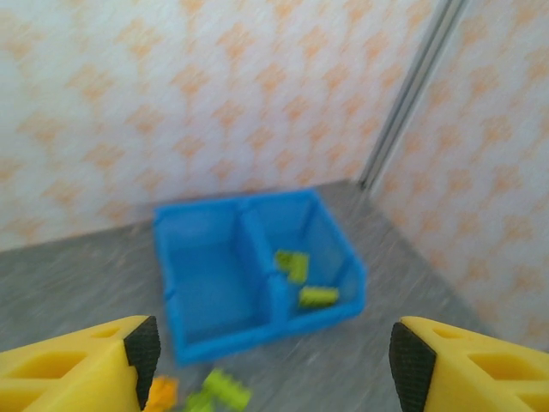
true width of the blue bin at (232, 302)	30 centimeters
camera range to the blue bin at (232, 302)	58 centimeters
